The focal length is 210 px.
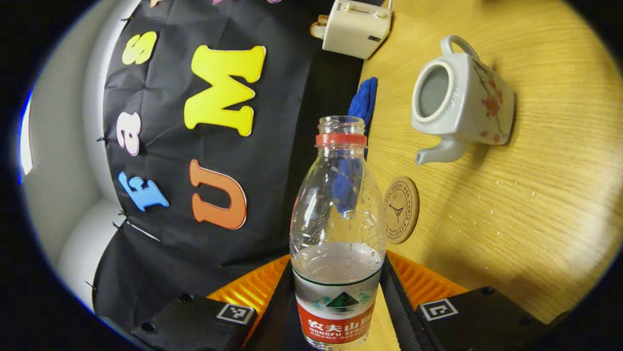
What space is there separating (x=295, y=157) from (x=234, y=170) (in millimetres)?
232

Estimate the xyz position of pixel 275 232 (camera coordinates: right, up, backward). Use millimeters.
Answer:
(-141, -244, -752)

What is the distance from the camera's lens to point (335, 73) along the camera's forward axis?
57.3 cm

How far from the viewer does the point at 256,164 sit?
0.677 m

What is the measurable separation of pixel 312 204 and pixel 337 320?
0.091 m

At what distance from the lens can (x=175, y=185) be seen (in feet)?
2.480

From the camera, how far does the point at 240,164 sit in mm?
685

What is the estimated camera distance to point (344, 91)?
23.45 inches

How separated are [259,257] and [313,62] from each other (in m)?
0.861

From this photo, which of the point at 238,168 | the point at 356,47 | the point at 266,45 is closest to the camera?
the point at 356,47

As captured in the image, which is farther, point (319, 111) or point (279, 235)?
point (279, 235)

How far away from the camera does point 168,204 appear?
79.4 centimetres

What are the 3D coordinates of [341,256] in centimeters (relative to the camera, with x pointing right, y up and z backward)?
(1.4, -4.9, -10.1)

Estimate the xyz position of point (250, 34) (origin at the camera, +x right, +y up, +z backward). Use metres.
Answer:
(-0.225, 0.522, -0.514)

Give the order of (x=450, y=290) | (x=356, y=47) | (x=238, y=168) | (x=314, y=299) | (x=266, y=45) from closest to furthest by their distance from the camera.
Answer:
1. (x=450, y=290)
2. (x=314, y=299)
3. (x=356, y=47)
4. (x=266, y=45)
5. (x=238, y=168)

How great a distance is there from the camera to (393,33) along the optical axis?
326 millimetres

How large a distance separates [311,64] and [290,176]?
0.418m

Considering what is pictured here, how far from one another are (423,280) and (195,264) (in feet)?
3.367

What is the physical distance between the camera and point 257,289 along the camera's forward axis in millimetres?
95

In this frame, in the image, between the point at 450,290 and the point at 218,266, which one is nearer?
the point at 450,290

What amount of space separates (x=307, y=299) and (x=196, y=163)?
2.492 ft

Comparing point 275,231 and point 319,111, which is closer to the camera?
point 319,111

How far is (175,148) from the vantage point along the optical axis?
696 mm
